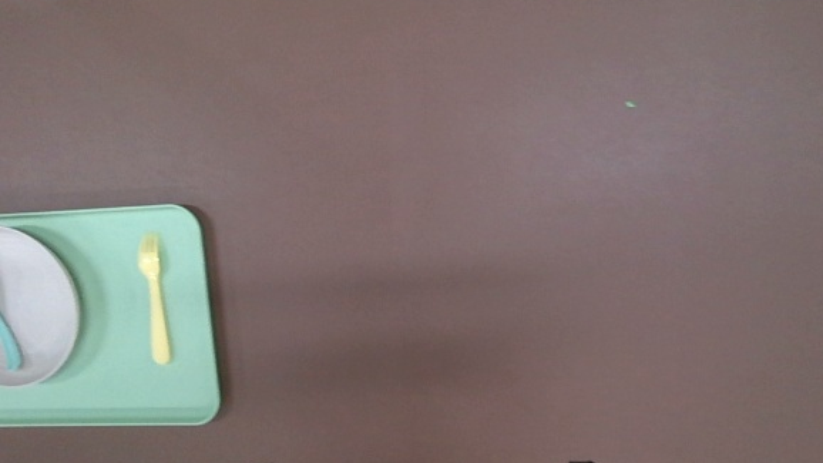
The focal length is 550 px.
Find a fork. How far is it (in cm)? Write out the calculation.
Pixel: (158, 301)
Edges: (147, 234), (161, 363)
Span in the image = √((161 - 147)² + (363 - 234)²) = 130 px
Real span ≈ 15.5 cm
Depth = focal length · real span / span in the image = 550 · 15.5 / 130 = 65.6 cm
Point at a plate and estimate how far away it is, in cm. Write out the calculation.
Pixel: (36, 309)
Edges: (39, 242), (39, 382)
Span in the image = 382 - 242 = 140 px
Real span ≈ 17.2 cm
Depth = focal length · real span / span in the image = 550 · 17.2 / 140 = 67.6 cm
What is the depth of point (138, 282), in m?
0.648
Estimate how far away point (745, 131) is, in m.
0.547
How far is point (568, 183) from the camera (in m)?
0.575
